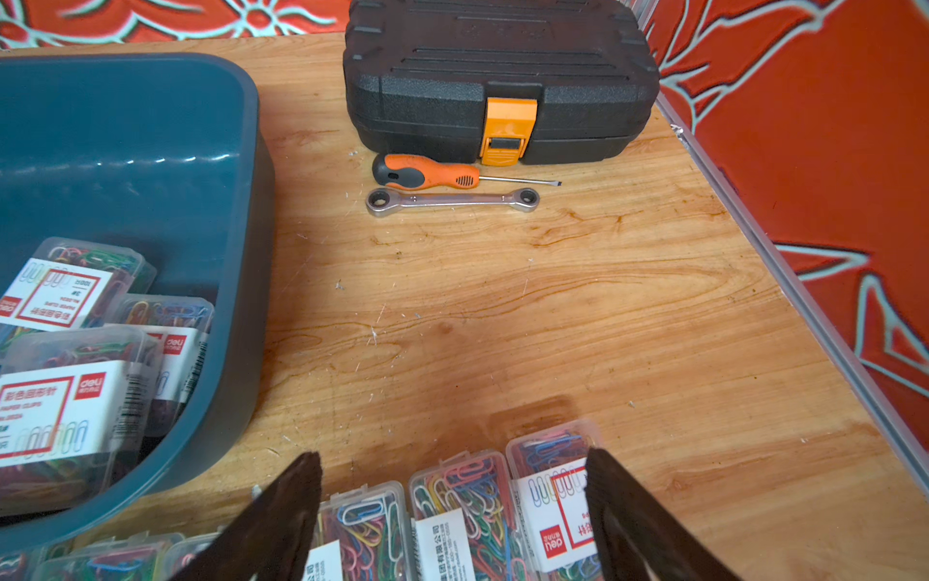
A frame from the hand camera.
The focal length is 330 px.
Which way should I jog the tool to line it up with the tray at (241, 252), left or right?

left

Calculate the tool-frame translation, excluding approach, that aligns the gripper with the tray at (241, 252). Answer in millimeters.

100 left and 32 up

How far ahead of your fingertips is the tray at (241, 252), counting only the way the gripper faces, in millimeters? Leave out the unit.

77

